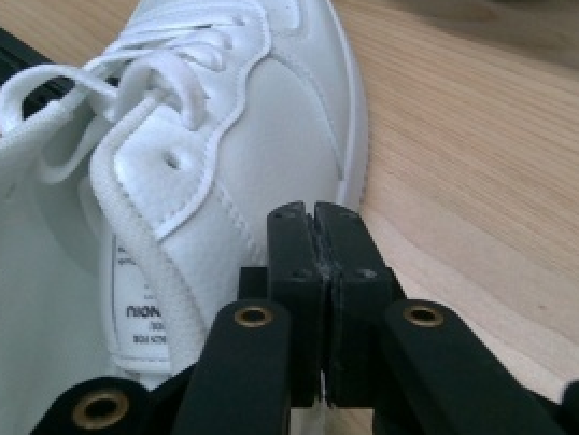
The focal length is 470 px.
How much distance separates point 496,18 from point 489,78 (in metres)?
0.04

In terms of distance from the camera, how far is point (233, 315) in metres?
0.07

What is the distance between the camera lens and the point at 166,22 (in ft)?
0.54

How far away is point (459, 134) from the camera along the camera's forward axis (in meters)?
0.20

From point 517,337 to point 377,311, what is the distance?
0.345 ft

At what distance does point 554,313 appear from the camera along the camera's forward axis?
0.524 ft

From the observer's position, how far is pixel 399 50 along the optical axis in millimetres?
223

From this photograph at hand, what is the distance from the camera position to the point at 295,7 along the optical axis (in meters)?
0.17

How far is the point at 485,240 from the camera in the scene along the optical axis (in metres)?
0.18

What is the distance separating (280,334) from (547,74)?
0.615 feet

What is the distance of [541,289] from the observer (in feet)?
0.54

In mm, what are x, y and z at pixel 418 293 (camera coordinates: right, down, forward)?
(47, 28, 173)

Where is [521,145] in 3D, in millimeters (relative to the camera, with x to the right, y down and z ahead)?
(92, -29, 188)

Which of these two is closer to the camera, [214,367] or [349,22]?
[214,367]

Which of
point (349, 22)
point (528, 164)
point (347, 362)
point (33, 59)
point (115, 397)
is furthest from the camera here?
point (349, 22)

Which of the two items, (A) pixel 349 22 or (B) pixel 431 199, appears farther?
(A) pixel 349 22

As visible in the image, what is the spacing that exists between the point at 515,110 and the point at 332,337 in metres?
0.16

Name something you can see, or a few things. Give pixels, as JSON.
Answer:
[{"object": "padded collar", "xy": [140, 227]}]
